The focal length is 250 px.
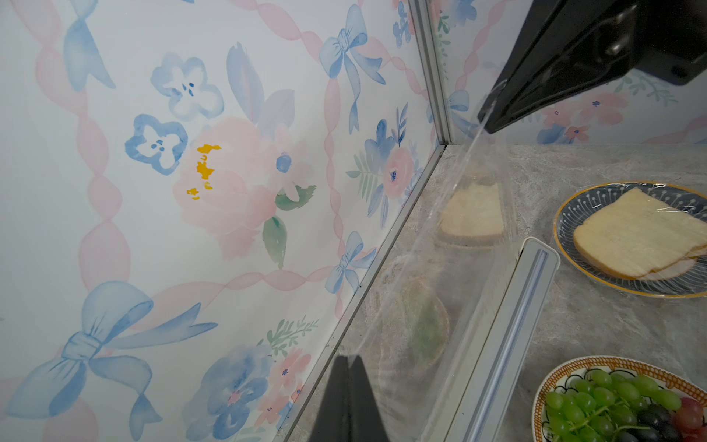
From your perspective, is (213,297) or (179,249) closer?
(179,249)

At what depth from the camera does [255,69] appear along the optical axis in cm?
35.5

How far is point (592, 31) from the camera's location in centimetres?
12.3

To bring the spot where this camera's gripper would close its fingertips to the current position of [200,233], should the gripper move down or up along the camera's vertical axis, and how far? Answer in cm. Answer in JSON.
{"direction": "up", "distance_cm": 4.0}

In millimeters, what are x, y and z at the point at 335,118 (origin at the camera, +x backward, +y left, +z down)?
(-477, 25, -192)

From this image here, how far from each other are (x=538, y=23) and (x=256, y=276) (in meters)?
0.419

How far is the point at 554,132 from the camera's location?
0.624 m

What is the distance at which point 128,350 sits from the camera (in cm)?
30.2

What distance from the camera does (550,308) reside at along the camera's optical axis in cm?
41.4

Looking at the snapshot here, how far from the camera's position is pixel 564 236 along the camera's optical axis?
0.435 meters

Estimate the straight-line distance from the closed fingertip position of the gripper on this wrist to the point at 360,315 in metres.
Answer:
0.480

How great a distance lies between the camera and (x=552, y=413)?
0.320 meters

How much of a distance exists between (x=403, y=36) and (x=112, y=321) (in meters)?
0.721

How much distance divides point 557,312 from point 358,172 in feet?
1.411

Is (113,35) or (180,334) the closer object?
(113,35)

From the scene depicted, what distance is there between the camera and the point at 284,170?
1.366 ft

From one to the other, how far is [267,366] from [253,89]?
0.439 meters

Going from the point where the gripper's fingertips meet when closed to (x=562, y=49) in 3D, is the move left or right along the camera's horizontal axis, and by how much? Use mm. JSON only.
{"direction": "right", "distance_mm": 112}

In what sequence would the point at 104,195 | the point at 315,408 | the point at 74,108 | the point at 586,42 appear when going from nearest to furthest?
1. the point at 586,42
2. the point at 74,108
3. the point at 104,195
4. the point at 315,408

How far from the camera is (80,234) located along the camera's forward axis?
25.7 cm

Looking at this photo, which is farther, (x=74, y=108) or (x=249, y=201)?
(x=249, y=201)

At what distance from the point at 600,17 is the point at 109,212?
41.9 cm

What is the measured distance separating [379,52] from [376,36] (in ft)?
0.092

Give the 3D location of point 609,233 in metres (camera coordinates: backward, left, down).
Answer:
(-0.401, -0.425, 0.013)

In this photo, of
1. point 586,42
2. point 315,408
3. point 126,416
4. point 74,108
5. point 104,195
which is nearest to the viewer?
point 586,42

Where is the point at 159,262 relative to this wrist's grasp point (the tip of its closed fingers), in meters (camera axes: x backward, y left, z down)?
(-0.216, 0.237, -0.006)

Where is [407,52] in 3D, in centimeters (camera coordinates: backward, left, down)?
(-60.3, -14.4, -39.4)
